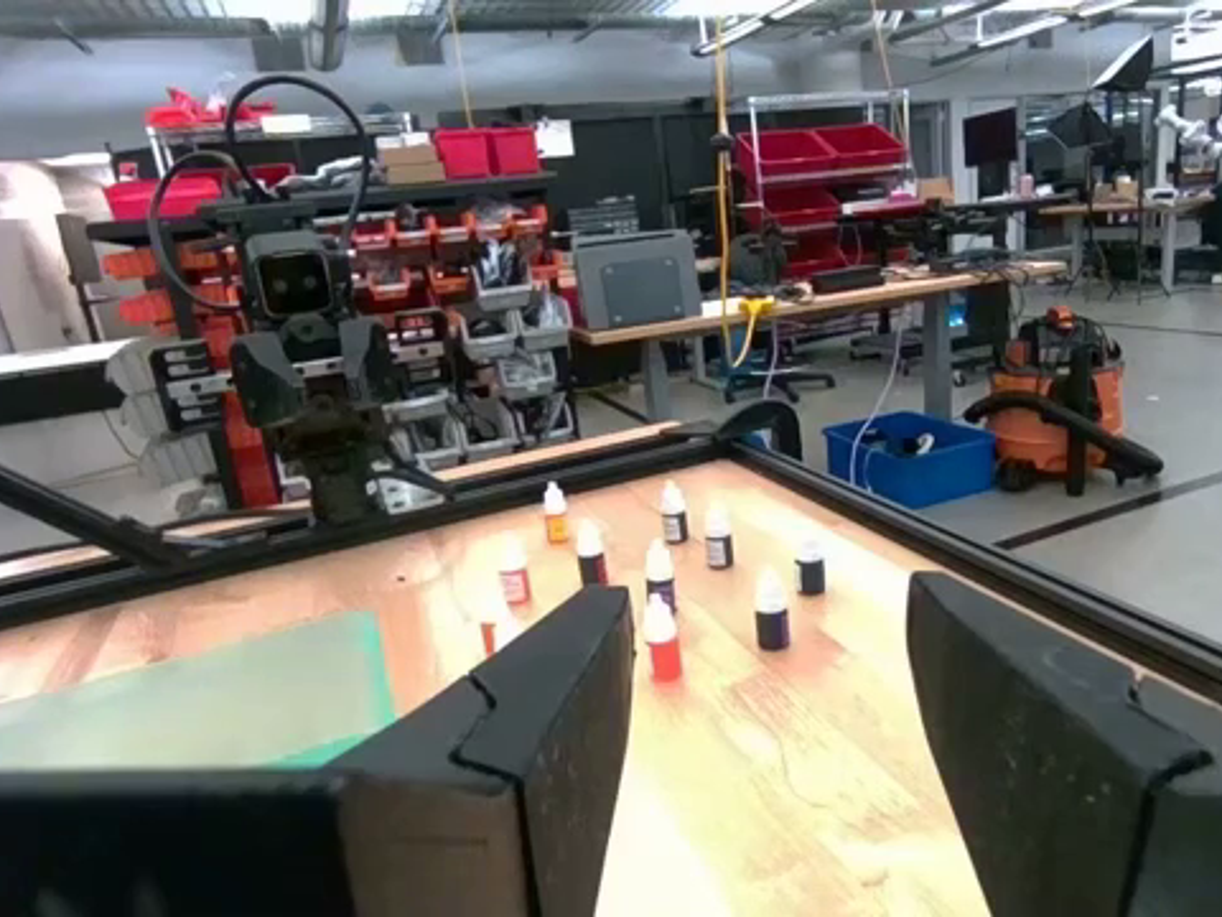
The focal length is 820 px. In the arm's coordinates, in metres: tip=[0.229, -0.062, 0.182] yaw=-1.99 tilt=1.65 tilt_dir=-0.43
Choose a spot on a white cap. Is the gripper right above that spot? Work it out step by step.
White cap: pixel (658, 627)
Going straight down, the gripper lands: below the picture
Gap right in the picture ≈ -0.049 m
Gap up in the picture ≈ 0.308 m
Picture right, in the arm's axes = (cos(yaw), sin(yaw)) = (cos(-1.99), sin(-1.99)) = (-0.407, -0.913)
Picture up, in the arm's axes = (-sin(yaw), cos(yaw)) = (0.913, -0.407)
Move = gap right · picture right + gap up · picture up = -0.049 · (-0.407, -0.913) + 0.308 · (0.913, -0.407) = (0.301, -0.081) m
New position = tip + move = (0.229, -0.062) + (0.301, -0.081) = (0.530, -0.143) m
Length of the move = √(0.301² + (-0.081)²) = 0.312 m
Lined up (within 0.02 m)? 0.312 ≥ 0.02, so no
